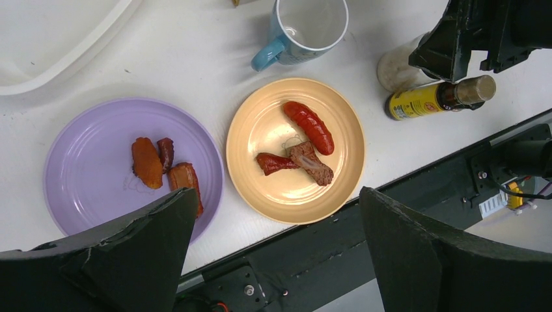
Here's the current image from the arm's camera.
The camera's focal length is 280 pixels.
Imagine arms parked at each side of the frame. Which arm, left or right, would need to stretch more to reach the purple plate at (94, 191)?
Right
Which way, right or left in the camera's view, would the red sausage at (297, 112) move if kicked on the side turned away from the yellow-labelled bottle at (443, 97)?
Right
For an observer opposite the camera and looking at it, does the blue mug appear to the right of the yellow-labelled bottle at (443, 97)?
Yes
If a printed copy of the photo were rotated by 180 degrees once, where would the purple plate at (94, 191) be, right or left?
Right
